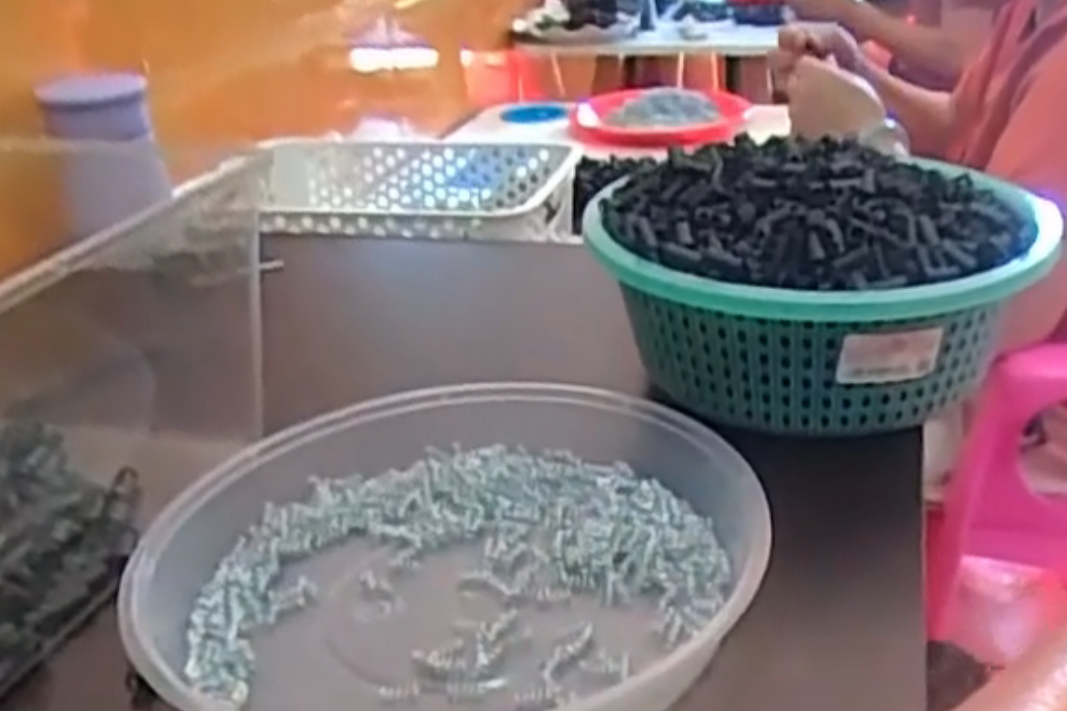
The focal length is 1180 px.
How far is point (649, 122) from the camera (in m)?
1.473
